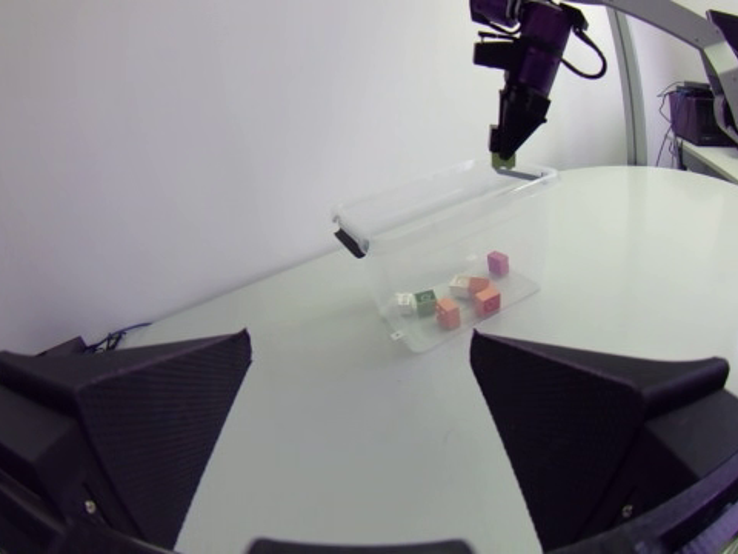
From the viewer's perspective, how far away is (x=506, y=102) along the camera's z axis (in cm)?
34.1

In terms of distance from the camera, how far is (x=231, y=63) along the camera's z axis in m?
0.583

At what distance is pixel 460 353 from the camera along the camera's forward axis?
429 millimetres

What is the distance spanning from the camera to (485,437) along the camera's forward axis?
0.313 m

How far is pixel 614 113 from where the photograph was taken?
3.390 ft

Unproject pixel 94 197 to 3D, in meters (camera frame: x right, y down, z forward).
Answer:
(-0.599, -0.161, 0.573)

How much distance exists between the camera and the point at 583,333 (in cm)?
38.6

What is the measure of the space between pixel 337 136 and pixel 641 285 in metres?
0.669

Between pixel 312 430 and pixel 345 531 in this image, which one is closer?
pixel 345 531

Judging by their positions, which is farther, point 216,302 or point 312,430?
point 216,302

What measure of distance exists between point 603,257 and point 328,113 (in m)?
0.627

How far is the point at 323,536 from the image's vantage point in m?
0.255

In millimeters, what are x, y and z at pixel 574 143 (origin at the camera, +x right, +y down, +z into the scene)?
(722, -448, 1001)

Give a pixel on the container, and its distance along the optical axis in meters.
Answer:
(411, 194), 0.528 meters

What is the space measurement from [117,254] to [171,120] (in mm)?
324

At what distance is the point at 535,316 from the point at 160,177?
2.438ft

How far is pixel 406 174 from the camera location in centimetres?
82.4

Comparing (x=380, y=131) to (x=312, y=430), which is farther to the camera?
(x=380, y=131)
